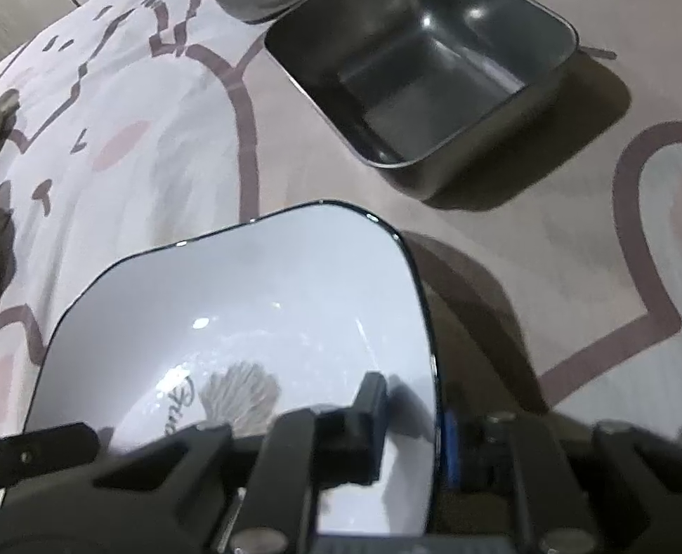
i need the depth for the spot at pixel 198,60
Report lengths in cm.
33.7 centimeters
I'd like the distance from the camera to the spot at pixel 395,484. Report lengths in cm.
13.2 centimeters
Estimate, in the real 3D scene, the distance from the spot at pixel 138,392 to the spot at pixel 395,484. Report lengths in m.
0.127 meters
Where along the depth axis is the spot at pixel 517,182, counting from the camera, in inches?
8.2 inches
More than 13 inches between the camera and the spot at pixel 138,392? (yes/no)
No
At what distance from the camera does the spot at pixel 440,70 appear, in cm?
25.1 centimeters
